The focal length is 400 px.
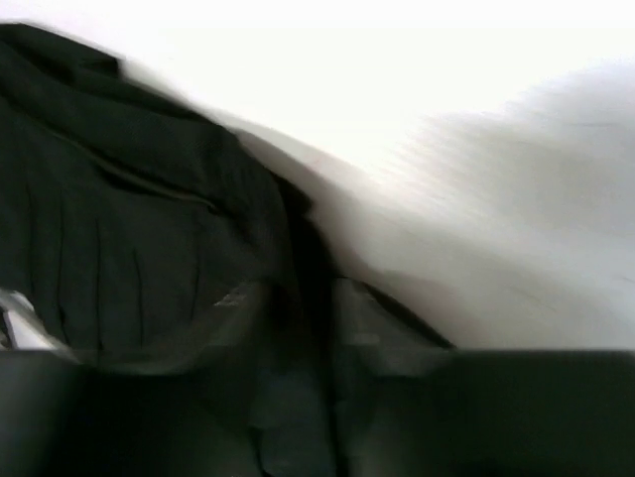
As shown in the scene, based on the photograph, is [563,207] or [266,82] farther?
[266,82]

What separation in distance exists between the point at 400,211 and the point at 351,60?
0.059 meters

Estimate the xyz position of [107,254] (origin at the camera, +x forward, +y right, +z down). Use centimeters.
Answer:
(24.0, -12.8, 1.0)

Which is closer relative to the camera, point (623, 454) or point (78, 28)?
point (623, 454)

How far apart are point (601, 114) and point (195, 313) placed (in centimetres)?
19.8

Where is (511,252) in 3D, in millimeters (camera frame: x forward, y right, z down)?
(137, 68, 5)

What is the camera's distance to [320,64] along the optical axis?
149mm

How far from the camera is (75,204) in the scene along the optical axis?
9.65 inches

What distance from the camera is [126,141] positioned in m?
0.202

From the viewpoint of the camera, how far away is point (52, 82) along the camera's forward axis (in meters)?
0.217

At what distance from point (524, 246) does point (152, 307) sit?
19.9 cm

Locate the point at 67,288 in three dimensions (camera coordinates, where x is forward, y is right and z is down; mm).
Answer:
(270, -172, 35)

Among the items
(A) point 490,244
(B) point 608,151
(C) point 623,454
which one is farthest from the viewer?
(A) point 490,244

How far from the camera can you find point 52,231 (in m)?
0.266

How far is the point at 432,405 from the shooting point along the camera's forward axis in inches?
1.79

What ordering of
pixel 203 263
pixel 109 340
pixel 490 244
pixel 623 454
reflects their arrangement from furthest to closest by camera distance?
pixel 109 340 > pixel 203 263 > pixel 490 244 > pixel 623 454

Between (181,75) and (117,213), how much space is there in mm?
86

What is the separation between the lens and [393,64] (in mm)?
135

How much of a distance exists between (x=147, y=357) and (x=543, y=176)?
4.81 inches

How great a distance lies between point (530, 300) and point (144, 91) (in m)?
0.195

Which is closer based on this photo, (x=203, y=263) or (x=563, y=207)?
(x=563, y=207)

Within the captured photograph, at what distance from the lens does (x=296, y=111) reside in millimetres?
162

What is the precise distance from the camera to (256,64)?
0.536 ft
